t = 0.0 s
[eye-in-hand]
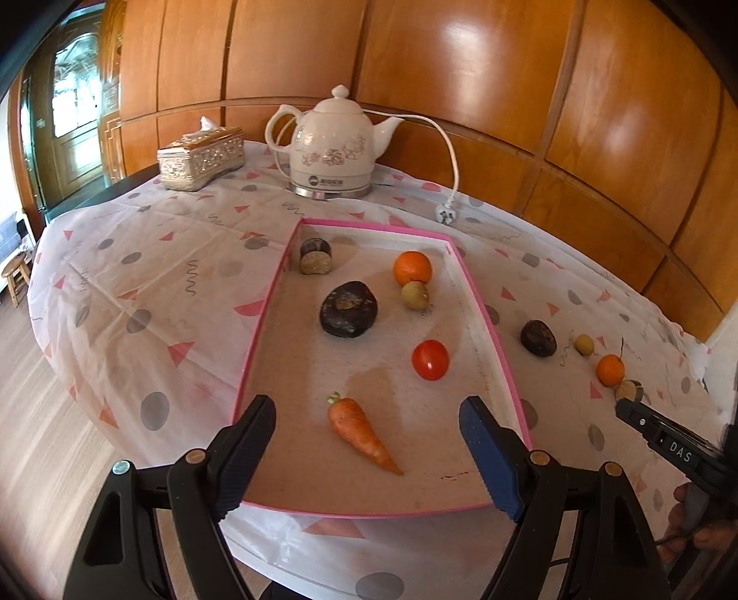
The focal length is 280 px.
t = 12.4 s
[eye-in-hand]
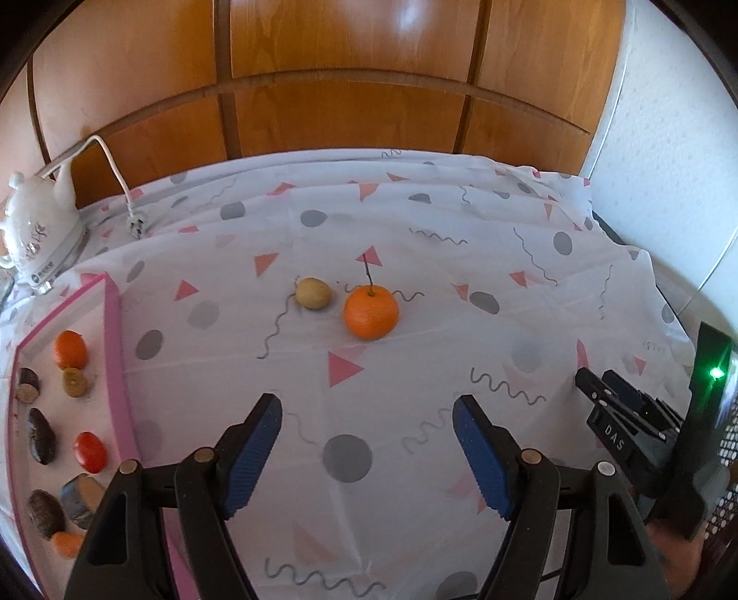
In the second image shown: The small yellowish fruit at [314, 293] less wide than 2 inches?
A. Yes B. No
A.
